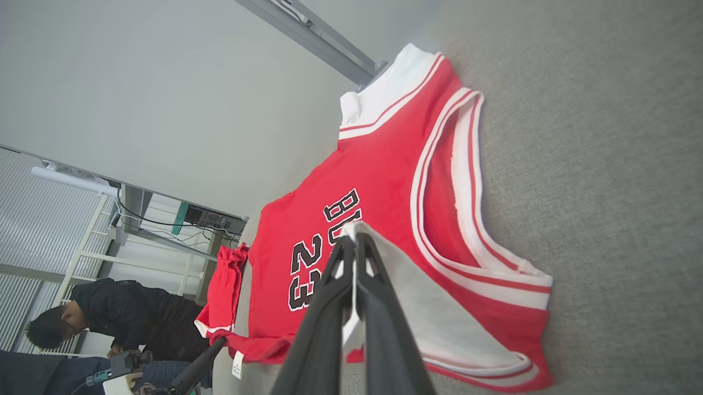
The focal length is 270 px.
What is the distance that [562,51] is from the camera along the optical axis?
0.176 m

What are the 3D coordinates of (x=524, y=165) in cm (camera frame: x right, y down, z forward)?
(10.9, -1.9, 16.8)

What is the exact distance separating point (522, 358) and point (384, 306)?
11.6 cm

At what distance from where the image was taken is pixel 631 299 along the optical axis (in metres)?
0.110

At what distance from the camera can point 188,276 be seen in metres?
2.098

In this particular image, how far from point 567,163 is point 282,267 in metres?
0.348

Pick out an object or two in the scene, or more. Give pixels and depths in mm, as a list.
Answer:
- person [127,312]: 1323 mm

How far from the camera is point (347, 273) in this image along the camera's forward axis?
3.19 inches

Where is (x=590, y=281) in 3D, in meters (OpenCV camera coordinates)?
(0.113, 0.040, 0.123)

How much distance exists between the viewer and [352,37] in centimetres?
60.8

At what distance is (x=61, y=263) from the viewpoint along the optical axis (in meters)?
1.721

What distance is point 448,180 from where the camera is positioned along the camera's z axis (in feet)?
0.674

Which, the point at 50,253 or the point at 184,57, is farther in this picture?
the point at 50,253

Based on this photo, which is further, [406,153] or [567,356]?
[406,153]

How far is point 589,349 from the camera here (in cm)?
11.5

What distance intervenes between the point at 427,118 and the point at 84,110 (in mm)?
1042

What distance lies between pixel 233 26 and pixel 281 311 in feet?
1.967

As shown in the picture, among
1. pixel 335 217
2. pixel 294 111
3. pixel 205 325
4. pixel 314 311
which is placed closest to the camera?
pixel 314 311
